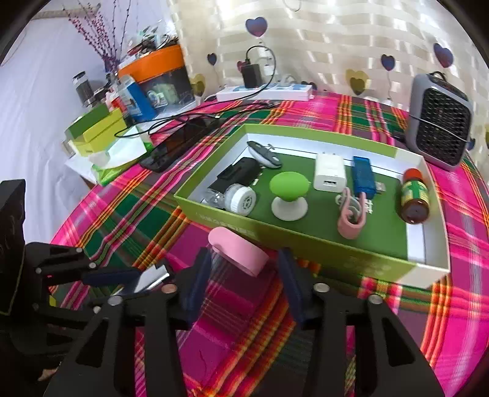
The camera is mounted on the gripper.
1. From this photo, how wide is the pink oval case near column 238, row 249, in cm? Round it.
2
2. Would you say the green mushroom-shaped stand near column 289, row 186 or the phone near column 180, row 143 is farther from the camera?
phone
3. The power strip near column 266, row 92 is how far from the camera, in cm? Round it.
39
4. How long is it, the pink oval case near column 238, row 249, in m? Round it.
0.05
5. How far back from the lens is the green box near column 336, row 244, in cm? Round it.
10
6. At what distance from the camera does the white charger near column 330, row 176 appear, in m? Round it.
0.16
